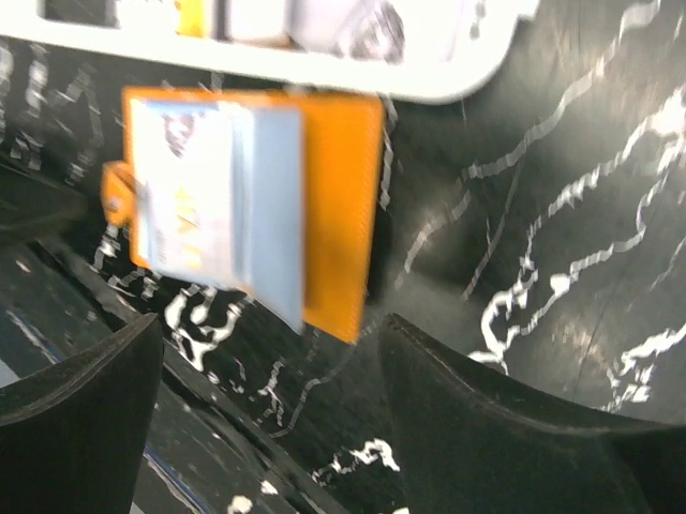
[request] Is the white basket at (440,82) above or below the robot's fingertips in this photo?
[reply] above
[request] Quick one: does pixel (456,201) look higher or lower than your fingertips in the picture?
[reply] higher
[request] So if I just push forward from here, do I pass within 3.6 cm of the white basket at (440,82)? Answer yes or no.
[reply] no
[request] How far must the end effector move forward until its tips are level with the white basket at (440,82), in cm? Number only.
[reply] 6
